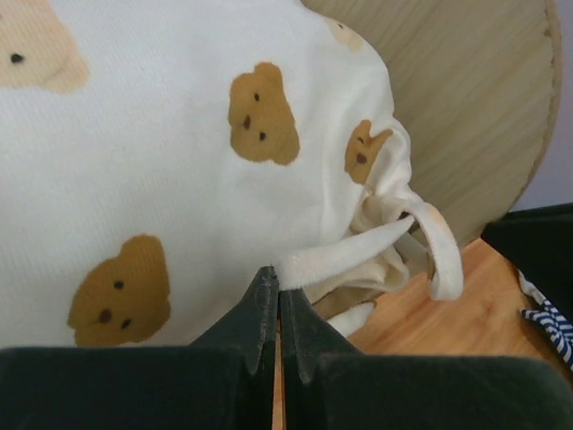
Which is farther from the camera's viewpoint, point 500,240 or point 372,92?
point 500,240

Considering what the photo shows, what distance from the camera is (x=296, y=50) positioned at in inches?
7.16

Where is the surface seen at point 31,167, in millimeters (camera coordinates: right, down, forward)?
(-67, -12, 109)

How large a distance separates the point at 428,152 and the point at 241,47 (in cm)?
15.5

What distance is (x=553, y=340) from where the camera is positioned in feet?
1.412

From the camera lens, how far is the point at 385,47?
0.877 ft

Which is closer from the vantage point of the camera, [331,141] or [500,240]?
[331,141]

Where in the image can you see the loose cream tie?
[436,238]

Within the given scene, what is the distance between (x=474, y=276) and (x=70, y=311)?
441 millimetres

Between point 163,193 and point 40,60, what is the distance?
50 mm

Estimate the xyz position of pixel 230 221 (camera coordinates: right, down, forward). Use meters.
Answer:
(-0.020, 0.002, 0.152)

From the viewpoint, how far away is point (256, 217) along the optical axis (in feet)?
0.519

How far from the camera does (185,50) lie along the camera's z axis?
5.78 inches

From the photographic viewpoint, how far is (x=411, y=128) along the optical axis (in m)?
0.275

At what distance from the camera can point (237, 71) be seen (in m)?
0.160

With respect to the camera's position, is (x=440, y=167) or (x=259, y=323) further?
(x=440, y=167)

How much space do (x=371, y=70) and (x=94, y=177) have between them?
0.148m

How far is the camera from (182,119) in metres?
0.139
